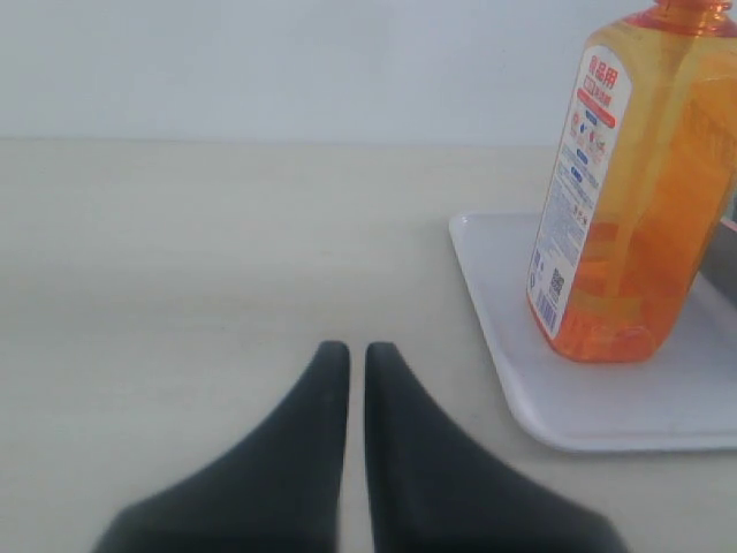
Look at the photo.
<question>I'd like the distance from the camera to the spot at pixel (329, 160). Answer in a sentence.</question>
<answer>I'd say 64 centimetres.</answer>
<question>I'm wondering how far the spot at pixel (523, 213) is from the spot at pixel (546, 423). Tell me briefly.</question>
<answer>~24 centimetres</answer>
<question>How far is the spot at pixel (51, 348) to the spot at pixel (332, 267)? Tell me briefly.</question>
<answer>Looks like 21 centimetres.</answer>
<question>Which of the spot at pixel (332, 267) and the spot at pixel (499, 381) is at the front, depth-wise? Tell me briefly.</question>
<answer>The spot at pixel (499, 381), by the look of it.</answer>
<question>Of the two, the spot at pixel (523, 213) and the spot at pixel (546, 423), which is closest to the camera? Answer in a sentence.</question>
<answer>That would be the spot at pixel (546, 423).</answer>
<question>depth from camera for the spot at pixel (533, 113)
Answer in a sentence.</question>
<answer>It's roughly 66 centimetres from the lens.</answer>
